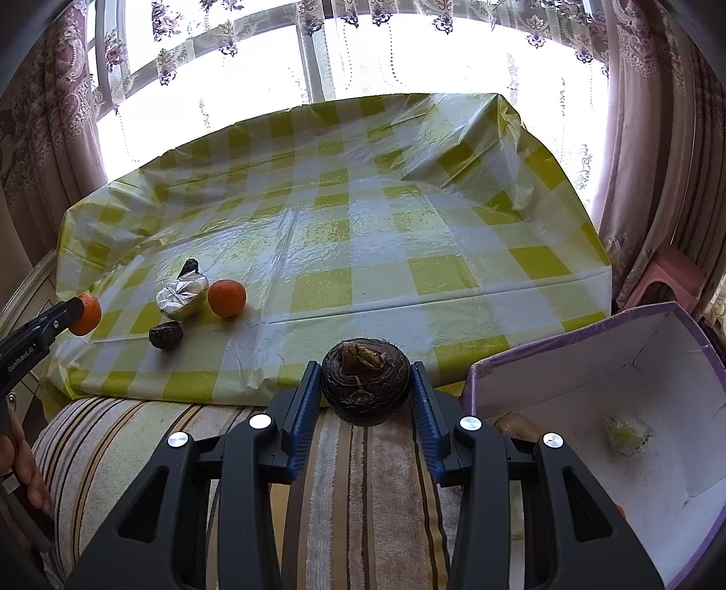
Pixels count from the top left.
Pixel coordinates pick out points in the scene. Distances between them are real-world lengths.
Kindly provide the distance between the point at 434,364 and the point at 394,260.

12.8 cm

What is the distance between the camera and the point at 434,364?

18.6 cm

From the camera's viewpoint, is the point at 160,335 closer in than the point at 413,495? Reply YES or NO.

NO

What's the depth of the point at 204,471 in this frame?

6.1 cm

Depth check: which is nearer the camera, the point at 394,260 or the point at 263,123?

the point at 394,260

What's the camera depth reading for the point at 601,339?

18.8 cm

